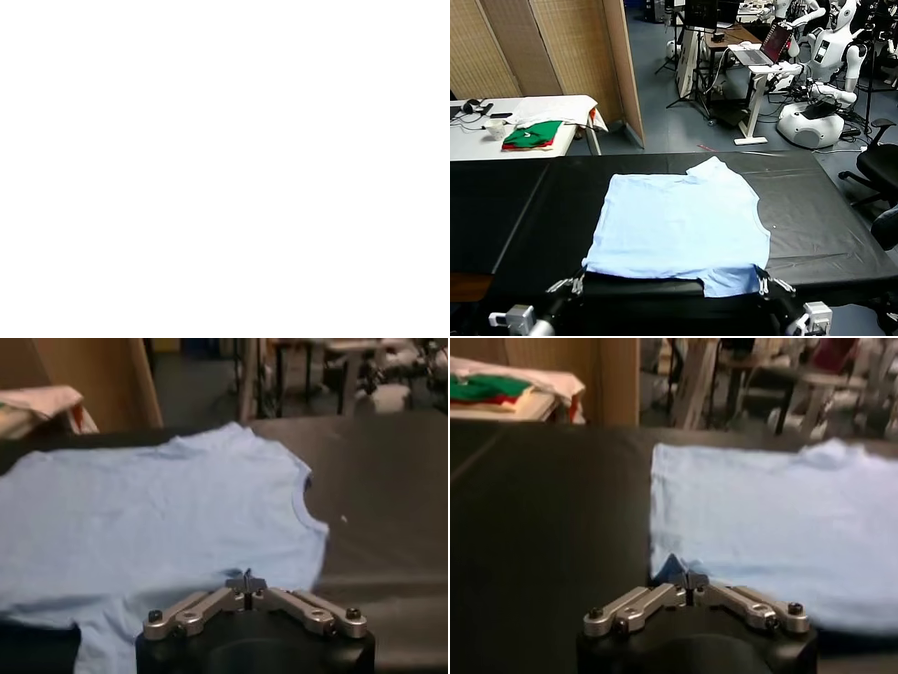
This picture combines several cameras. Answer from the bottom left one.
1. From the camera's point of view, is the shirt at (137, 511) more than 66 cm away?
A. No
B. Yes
A
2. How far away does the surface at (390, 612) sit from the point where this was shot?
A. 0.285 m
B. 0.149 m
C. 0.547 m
A
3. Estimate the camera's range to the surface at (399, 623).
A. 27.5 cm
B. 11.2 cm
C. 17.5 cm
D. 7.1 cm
A
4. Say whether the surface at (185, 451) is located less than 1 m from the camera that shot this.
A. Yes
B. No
A
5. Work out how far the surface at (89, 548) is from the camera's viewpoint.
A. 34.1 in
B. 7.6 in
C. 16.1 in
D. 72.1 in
C
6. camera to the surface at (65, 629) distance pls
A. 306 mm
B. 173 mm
A
